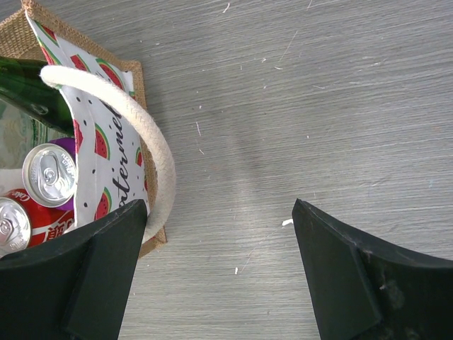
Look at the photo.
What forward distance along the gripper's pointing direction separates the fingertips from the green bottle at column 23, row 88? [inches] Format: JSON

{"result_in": 3.6}

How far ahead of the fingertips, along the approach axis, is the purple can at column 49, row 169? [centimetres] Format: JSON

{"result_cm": 6.8}

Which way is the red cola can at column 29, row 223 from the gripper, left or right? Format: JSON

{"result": "left"}

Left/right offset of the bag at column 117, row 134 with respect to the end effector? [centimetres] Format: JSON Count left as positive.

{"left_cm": 9.2}

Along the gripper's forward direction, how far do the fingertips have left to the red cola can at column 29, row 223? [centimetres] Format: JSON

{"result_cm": 3.7}

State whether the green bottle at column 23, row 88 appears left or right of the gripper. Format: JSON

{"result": "left"}

